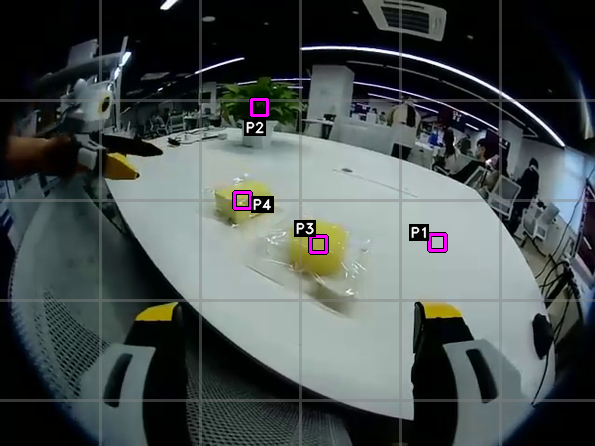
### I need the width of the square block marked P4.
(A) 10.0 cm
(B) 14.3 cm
(A)

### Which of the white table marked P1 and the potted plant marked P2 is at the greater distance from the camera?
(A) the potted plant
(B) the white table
(A)

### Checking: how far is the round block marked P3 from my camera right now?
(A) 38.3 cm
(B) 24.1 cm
(B)

